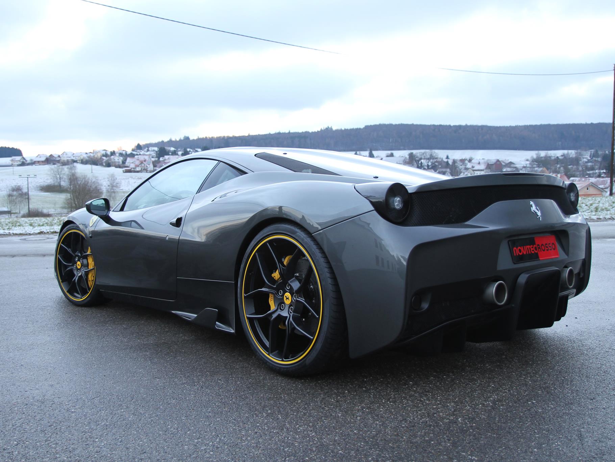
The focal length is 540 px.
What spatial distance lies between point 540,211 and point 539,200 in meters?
0.07

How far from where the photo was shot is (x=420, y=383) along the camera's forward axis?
2.49m

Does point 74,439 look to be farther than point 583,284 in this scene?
No

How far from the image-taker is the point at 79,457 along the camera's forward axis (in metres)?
1.88

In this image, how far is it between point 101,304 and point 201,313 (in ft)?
5.39

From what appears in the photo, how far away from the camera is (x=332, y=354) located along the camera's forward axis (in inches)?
94.7

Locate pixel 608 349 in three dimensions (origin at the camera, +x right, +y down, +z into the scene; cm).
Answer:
(167, 66, 295)

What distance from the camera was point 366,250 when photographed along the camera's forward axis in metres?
2.26

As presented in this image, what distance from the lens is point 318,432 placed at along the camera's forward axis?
2.03 metres

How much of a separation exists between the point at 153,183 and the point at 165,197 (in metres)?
0.37

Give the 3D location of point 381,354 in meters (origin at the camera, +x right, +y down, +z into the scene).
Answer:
(0.41, 0.68, 2.94)

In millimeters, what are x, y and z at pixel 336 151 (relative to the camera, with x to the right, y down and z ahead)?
(234, -637, 4293)

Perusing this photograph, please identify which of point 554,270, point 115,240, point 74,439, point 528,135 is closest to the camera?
point 74,439

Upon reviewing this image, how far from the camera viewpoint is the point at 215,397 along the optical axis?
2.39m

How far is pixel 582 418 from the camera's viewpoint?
2.08m

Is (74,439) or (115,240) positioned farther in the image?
(115,240)

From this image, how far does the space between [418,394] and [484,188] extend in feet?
3.21

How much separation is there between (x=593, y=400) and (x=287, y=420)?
51.1 inches

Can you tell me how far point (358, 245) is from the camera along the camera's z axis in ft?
7.48

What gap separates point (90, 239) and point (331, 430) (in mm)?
2832

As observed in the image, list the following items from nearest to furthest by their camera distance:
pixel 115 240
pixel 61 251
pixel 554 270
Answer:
pixel 554 270, pixel 115 240, pixel 61 251

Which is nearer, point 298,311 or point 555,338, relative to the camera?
point 298,311

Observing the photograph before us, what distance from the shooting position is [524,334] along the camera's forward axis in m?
3.30
